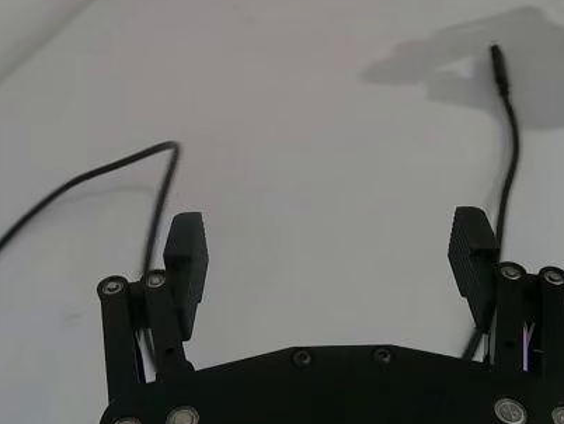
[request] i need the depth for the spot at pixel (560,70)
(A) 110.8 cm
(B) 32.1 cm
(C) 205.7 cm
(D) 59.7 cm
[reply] (B) 32.1 cm
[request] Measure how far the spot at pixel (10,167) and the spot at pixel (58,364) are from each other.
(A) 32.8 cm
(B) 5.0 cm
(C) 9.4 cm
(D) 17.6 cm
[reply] (D) 17.6 cm
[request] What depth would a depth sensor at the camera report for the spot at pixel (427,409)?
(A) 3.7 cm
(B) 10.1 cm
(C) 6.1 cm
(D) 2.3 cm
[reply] (B) 10.1 cm
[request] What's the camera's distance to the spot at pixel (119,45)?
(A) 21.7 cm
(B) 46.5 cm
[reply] (B) 46.5 cm
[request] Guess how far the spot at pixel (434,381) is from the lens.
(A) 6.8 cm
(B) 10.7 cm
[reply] (B) 10.7 cm
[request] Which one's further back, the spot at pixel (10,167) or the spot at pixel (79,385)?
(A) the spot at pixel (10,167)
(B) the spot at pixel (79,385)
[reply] (A) the spot at pixel (10,167)
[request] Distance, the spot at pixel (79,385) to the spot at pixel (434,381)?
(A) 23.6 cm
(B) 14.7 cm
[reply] (A) 23.6 cm
